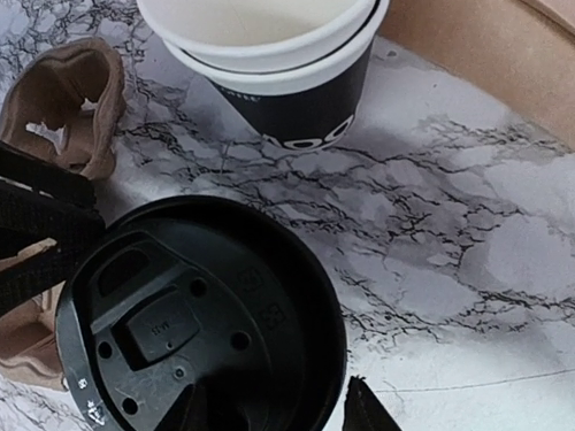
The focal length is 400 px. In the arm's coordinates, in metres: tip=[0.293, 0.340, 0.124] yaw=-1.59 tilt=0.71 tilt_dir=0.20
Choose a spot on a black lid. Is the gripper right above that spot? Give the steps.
Black lid: pixel (200, 320)
Going straight down, the gripper lands at: (275, 401)
Gap right in the image ≈ -0.019 m
Gap up in the image ≈ 0.022 m
Image right, in the arm's axes = (cos(yaw), sin(yaw)) = (cos(-1.59), sin(-1.59)) = (-0.019, -1.000)
Image up, in the arm's axes = (-sin(yaw), cos(yaw)) = (1.000, -0.019)
Move = gap right × image right + gap up × image up = -0.019 × (-0.019, -1.000) + 0.022 × (1.000, -0.019) = (0.022, 0.019) m
Goal = tip + move = (0.293, 0.340) + (0.022, 0.019) = (0.315, 0.359) m
Distance to move = √(0.022² + 0.019²) = 0.029 m
Lined up (within 0.02 m)? 0.029 ≥ 0.02, so no
